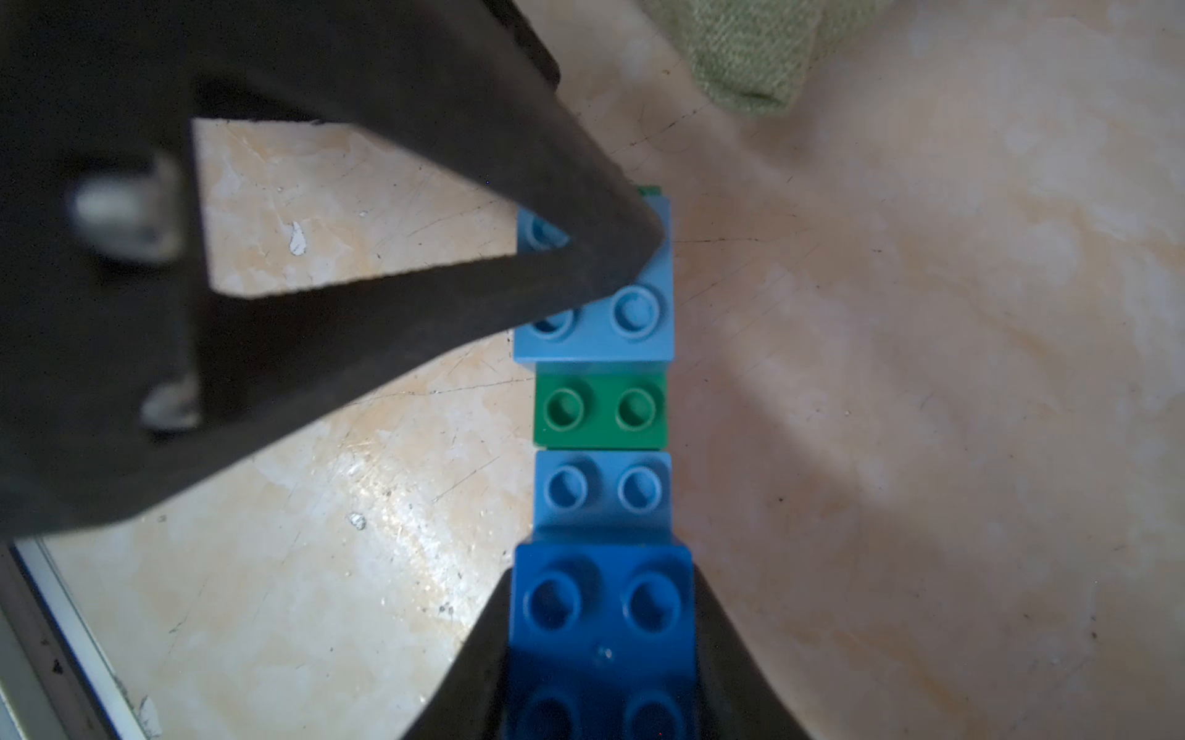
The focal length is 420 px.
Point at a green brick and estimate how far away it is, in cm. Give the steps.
Pixel: (599, 409)
Edge pixels: (535, 411), (666, 411)
Span in the image = 666 - 535 = 131 px
Real span ≈ 3.1 cm
Distance = focal length · real span / span in the image = 420 · 3.1 / 131 = 9.9 cm
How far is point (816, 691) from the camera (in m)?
0.15
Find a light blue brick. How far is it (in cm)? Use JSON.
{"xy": [602, 489], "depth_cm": 9.4}
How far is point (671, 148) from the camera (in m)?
0.20
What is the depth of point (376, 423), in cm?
18.1
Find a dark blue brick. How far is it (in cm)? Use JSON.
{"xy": [602, 614], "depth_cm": 7.6}
